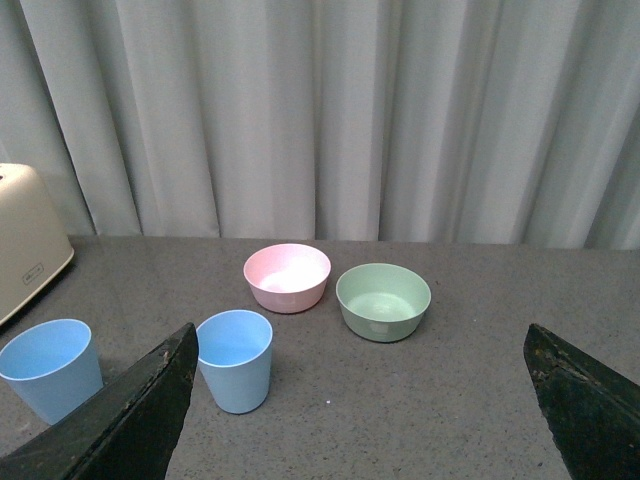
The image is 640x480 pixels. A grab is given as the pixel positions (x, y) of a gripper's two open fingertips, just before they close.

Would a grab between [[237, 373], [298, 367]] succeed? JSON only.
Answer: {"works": false, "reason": "slips"}

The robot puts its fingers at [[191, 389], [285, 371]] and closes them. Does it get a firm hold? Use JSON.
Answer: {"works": true}

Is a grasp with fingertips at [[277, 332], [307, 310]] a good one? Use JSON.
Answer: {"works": false, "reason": "finger_hits_object"}

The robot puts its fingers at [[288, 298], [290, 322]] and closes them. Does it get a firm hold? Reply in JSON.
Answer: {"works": true}

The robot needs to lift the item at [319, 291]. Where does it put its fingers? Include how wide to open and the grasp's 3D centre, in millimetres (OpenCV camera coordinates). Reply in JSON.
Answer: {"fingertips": [[247, 298], [309, 312]], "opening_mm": 90, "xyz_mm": [-57, 80, 527]}

